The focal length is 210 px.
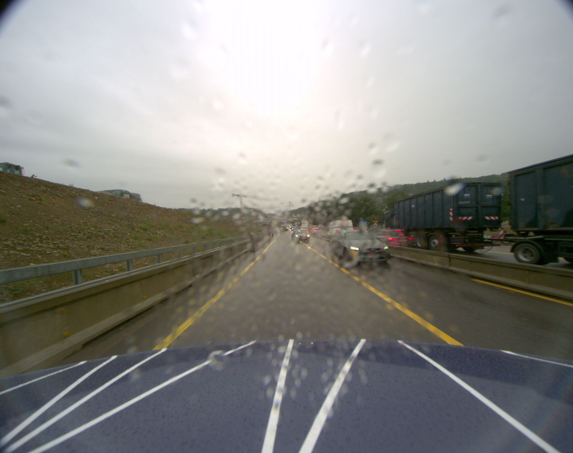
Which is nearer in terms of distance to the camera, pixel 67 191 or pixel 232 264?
pixel 232 264

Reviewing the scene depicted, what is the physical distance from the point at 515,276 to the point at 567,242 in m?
4.07

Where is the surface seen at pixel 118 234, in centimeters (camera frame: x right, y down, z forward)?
(-957, 49, 1240)

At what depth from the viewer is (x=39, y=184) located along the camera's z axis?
12.8 meters

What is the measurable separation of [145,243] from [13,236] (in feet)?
18.1

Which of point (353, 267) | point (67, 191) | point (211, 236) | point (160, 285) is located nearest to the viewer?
point (160, 285)

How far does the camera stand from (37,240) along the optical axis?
26.5 feet

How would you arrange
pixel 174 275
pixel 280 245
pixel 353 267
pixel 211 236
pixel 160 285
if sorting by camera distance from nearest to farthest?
pixel 160 285 → pixel 174 275 → pixel 353 267 → pixel 280 245 → pixel 211 236

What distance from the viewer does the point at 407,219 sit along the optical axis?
15358 millimetres

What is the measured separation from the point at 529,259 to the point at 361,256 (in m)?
7.96

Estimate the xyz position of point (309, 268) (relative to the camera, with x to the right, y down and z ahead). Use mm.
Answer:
(996, 1772, 8742)

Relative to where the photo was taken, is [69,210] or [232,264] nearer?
[232,264]

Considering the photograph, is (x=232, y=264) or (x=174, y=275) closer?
(x=174, y=275)

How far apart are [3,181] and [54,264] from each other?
821cm

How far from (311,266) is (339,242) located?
2.40 m

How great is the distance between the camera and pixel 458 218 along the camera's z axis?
1068cm

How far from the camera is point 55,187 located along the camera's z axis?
1366 centimetres

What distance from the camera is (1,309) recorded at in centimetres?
478

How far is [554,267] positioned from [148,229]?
69.1ft

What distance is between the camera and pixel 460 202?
10738mm

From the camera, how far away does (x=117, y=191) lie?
24.0 m

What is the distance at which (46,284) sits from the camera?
3.39m

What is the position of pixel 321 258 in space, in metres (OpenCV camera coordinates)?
(2.00, 1.79, 11.71)
